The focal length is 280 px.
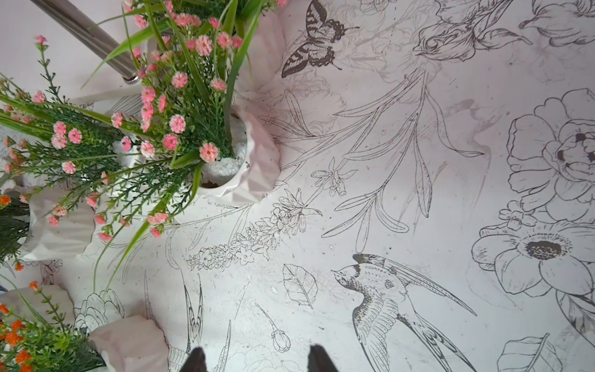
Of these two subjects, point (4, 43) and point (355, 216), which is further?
point (4, 43)

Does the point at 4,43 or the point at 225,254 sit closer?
the point at 225,254

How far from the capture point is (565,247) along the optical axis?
0.268 meters

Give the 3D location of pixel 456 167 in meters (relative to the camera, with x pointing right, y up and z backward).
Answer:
(0.145, 0.014, -0.292)

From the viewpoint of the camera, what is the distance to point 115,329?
28.1 centimetres

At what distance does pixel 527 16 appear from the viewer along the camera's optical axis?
301mm

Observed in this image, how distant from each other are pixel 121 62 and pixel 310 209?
248 millimetres

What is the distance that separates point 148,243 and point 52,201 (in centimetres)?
12.8

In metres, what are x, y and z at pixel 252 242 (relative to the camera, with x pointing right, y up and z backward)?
(-0.053, -0.060, -0.318)

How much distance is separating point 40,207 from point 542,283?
51.5cm

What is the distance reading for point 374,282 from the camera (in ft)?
0.948

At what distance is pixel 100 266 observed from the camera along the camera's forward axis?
355 mm

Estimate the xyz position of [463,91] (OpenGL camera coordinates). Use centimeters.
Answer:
(15.3, 8.2, -30.1)

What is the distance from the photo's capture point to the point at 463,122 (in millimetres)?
296

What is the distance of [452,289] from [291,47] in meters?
0.288

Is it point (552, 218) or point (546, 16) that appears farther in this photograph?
point (546, 16)

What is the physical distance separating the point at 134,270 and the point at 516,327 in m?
0.404

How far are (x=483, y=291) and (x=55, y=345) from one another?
357 mm

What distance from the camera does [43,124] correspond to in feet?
0.729

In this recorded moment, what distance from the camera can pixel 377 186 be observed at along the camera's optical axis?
0.302m

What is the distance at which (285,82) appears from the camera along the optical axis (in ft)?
1.112

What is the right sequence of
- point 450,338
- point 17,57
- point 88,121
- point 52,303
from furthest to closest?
point 17,57
point 52,303
point 450,338
point 88,121

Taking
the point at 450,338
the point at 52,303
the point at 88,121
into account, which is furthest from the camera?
the point at 52,303
